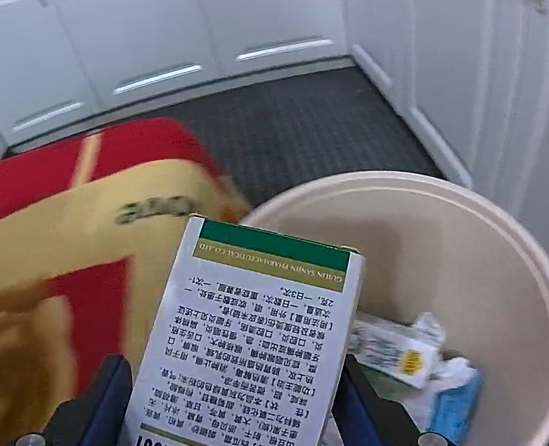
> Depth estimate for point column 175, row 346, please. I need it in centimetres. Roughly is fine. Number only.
10
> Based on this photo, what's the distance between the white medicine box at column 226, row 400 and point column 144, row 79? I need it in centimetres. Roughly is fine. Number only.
144
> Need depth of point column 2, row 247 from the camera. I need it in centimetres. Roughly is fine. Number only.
24
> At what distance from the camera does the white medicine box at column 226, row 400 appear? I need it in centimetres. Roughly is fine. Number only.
9
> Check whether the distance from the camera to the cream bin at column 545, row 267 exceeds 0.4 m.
No
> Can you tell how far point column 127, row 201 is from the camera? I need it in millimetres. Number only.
253
